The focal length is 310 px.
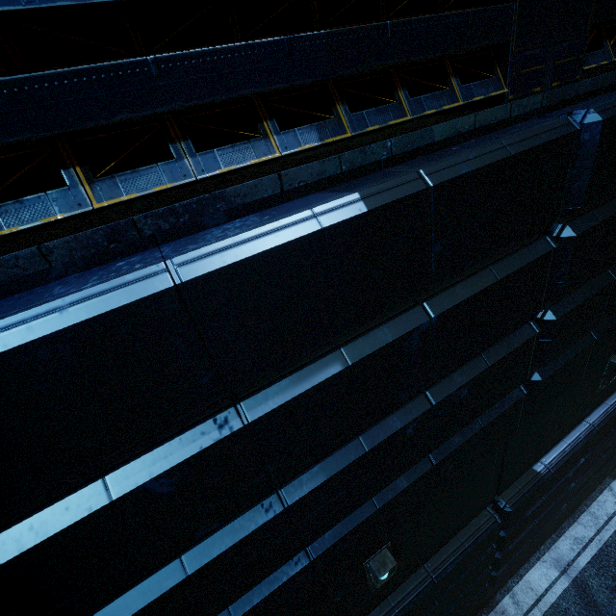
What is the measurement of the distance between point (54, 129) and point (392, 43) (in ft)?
6.14

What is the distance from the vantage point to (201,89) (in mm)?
1497

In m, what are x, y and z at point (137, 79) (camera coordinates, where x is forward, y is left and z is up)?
(1.37, 0.76, 1.02)

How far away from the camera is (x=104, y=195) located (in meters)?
1.47

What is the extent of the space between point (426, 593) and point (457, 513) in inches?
52.9

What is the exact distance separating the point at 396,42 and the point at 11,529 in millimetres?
3328

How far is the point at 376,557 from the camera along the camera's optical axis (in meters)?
3.86

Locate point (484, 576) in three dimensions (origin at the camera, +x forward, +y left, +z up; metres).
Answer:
(6.22, -3.57, -5.42)

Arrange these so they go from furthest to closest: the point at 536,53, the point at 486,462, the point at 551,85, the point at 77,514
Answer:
the point at 486,462 → the point at 551,85 → the point at 536,53 → the point at 77,514

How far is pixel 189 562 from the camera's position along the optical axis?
6.83 feet

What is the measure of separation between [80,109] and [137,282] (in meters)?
0.78

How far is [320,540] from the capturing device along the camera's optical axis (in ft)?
9.24

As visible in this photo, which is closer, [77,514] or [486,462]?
[77,514]

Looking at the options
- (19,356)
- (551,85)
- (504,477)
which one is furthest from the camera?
(504,477)

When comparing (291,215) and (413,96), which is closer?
(291,215)

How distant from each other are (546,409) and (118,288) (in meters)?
6.11

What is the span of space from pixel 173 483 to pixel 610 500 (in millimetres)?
14373

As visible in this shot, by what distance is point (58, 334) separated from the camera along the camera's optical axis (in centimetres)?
120

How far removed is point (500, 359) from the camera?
307 cm

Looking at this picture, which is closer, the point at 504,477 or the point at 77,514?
the point at 77,514

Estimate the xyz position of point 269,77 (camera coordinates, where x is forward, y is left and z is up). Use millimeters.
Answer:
(1612, 204, 1207)

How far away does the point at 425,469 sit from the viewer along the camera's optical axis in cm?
320

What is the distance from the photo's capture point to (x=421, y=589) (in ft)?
15.6
